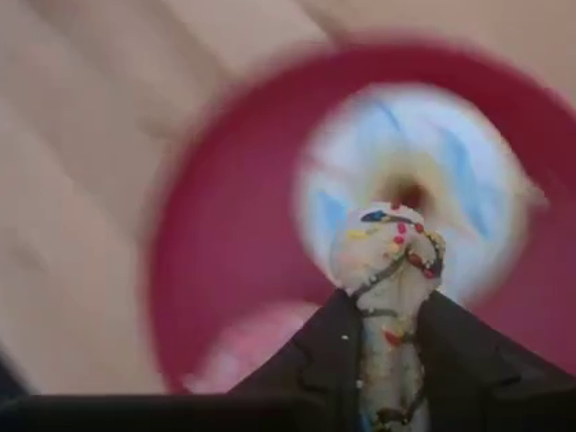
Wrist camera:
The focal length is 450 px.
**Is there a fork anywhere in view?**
No, there is no fork in view.

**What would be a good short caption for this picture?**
Gripper holding a sprinkled donut

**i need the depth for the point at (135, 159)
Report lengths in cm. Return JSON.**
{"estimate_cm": 22.7}

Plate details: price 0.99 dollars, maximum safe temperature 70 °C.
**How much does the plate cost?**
The plate costs 0.99 dollars.

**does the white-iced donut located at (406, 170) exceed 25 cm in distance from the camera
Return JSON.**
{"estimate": false}

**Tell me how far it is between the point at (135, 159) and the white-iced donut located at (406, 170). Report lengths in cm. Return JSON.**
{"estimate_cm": 13.6}

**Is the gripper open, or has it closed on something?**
It is closed on a pale, sprinkled treat.

